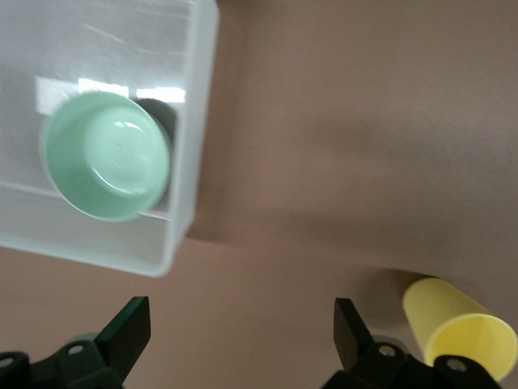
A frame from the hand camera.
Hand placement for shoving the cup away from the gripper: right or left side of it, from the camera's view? left
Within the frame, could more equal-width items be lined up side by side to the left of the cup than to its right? yes
